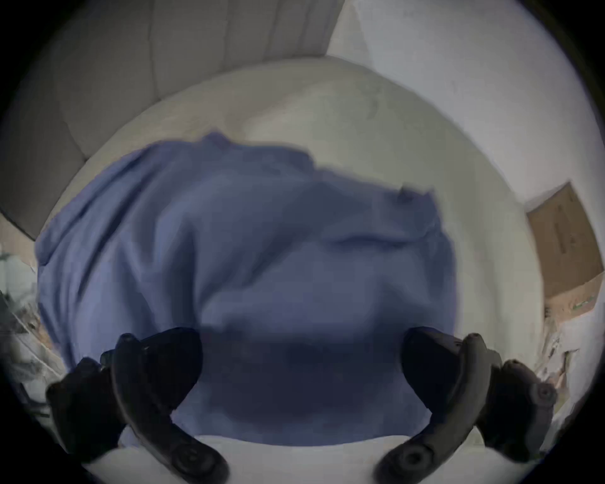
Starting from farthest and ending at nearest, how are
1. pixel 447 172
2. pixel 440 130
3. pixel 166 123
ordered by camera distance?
pixel 440 130
pixel 447 172
pixel 166 123

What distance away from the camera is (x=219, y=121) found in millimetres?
166

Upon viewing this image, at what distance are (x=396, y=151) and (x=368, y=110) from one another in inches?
4.44

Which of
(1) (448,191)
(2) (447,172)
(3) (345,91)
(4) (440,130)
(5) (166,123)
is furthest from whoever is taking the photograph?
(4) (440,130)

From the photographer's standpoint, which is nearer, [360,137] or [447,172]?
[360,137]

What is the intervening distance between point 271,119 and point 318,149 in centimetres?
7.3

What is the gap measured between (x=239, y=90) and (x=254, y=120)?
10.8cm

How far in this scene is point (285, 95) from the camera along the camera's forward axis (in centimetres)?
20.8

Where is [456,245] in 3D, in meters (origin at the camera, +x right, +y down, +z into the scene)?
(0.173, 0.003, 0.153)

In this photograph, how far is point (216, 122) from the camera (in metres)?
0.165

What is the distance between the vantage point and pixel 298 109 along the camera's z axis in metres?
0.193

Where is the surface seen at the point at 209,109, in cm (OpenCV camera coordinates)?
(-12.5, -17.8, 17.3)

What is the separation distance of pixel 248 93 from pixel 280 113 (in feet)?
0.282

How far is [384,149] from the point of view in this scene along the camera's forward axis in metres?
0.191

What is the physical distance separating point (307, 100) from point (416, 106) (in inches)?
16.90

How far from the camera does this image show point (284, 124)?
0.175 meters

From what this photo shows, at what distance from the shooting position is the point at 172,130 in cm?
15.1

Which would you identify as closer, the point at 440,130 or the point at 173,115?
the point at 173,115

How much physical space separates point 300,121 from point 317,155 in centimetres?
6.5

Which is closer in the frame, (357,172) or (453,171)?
(357,172)

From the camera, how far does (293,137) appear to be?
167 mm

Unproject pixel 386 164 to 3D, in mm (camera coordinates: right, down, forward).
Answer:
(94, -88, 176)

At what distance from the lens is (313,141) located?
0.168 metres
